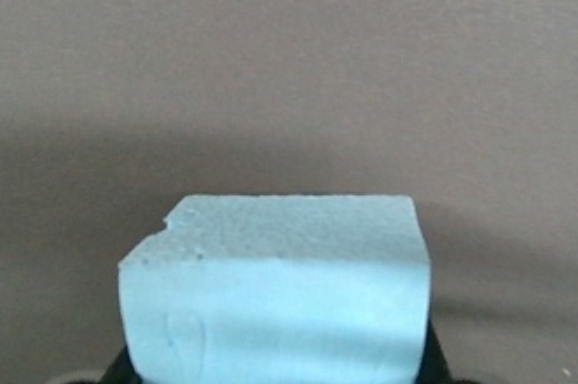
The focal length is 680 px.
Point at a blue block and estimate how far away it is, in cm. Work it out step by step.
Position in the image: (273, 309)
Edges: (133, 359), (419, 359)
Apparent size = 419 − 133 = 286 px
Real size ≈ 5.5 cm
Distance from the camera = focal length × real size ÷ apparent size = 680 × 5.5 ÷ 286 = 13.1 cm
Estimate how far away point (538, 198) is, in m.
0.195
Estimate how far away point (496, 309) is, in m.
0.199
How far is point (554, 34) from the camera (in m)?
0.190
